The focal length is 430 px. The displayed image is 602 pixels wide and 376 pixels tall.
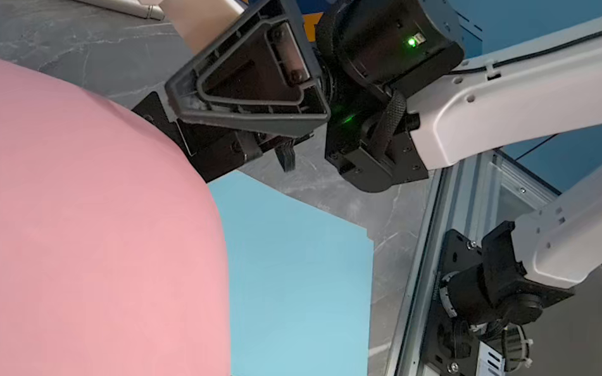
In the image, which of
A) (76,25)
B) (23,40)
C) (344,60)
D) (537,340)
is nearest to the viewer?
(344,60)

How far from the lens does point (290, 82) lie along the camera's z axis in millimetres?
208

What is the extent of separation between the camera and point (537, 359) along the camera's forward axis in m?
0.635

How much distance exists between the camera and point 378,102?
12.50 inches

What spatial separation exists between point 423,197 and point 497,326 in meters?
0.191

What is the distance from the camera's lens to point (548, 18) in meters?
0.649

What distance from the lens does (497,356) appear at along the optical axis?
60.7cm

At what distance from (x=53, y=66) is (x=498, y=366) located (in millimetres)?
667

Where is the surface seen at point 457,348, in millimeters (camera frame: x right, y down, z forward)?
(181, 180, 563)

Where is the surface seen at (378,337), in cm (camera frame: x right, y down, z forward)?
(8.5, 16.4, 53.3)

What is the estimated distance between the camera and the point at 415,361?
0.544 m

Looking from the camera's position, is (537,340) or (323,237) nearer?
(323,237)

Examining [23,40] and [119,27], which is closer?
[23,40]

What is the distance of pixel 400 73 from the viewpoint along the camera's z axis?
29.5 cm

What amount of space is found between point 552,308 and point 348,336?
35.7cm

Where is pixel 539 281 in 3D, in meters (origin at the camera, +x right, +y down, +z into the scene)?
(0.232, 0.086, 0.479)

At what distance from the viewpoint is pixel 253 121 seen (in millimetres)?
189

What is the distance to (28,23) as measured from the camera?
1.625 feet

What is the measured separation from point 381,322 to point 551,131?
302mm

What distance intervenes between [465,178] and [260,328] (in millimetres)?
448

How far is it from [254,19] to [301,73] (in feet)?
0.107

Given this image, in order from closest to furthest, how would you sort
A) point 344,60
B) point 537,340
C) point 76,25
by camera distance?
1. point 344,60
2. point 76,25
3. point 537,340
